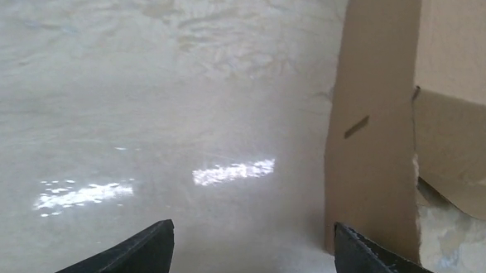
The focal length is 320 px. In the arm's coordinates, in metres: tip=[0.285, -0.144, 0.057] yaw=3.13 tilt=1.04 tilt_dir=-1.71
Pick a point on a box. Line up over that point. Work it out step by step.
Box: pixel (431, 98)
Spot straight below the gripper: (239, 231)
Offset right in the image ~ 0.058 m
Offset up in the image ~ 0.047 m
Image right, in the arm's axes = (cos(yaw), sin(yaw)) = (cos(3.13), sin(3.13)) = (-1.000, 0.012)
Image up, in the arm's axes = (-sin(yaw), cos(yaw)) = (-0.012, -1.000)
Move = offset right * image right + offset up * image up = 0.058 * (-1.000, 0.012) + 0.047 * (-0.012, -1.000) = (-0.059, -0.046) m
Goal = tip + move = (0.285, -0.144) + (-0.059, -0.046) = (0.226, -0.190) m
Distance to move = sqrt((-0.059)**2 + (-0.046)**2) = 0.075 m
Already lined up (within 0.02 m)? 0.075 >= 0.02, so no
